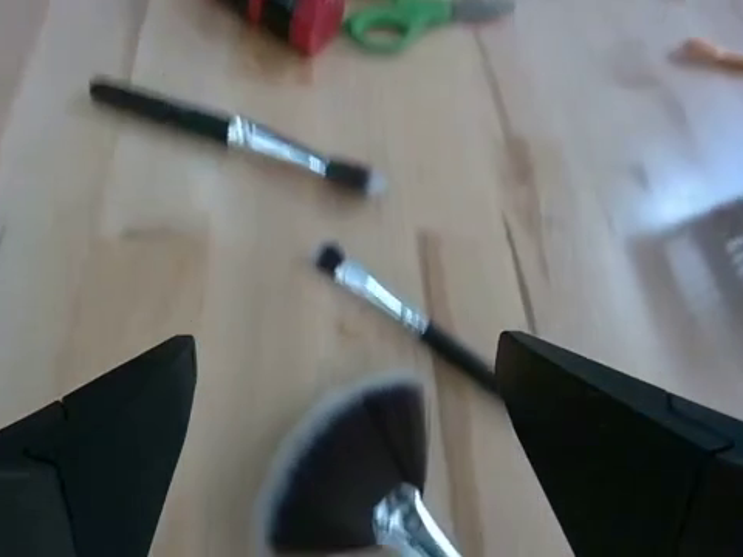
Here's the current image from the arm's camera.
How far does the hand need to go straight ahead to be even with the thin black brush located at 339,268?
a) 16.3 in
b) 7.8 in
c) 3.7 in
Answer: c)
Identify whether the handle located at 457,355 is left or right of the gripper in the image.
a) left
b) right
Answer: b)
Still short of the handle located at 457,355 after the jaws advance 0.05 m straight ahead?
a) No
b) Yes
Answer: b)
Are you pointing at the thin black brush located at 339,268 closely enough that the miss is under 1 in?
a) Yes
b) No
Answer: a)
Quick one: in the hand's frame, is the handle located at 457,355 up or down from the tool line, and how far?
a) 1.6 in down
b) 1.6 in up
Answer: a)
